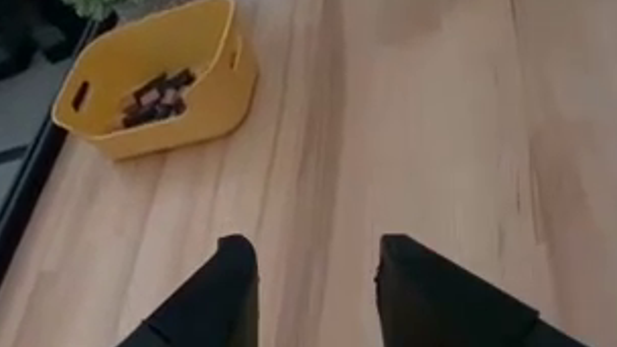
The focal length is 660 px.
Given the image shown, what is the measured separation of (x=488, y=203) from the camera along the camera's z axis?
0.346 meters

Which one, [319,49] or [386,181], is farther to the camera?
[319,49]

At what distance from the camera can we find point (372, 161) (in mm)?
398

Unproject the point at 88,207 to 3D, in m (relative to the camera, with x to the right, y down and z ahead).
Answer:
(-0.171, 0.027, 0.496)

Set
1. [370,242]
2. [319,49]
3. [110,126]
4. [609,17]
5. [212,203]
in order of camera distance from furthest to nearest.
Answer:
1. [110,126]
2. [319,49]
3. [212,203]
4. [609,17]
5. [370,242]

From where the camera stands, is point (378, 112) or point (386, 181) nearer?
point (386, 181)

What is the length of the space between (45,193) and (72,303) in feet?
0.448

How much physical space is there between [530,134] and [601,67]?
55mm

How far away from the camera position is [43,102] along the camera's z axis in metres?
2.473

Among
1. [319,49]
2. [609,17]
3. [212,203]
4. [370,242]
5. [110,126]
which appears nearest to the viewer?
[370,242]

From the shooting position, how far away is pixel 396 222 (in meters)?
0.364

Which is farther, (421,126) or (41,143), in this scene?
(41,143)

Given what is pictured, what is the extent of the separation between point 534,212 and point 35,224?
14.90 inches

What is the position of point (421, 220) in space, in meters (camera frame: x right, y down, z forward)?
(0.059, 0.025, 0.358)

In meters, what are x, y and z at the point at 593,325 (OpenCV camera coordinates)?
(0.118, 0.063, 0.287)

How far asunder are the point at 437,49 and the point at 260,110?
0.426 feet

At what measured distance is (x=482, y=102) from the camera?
1.277 ft

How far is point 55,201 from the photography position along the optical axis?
1.708 ft

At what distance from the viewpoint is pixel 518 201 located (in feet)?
1.113

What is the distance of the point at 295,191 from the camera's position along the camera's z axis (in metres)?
0.411

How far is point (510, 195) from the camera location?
344 millimetres

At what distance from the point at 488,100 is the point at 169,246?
218 millimetres
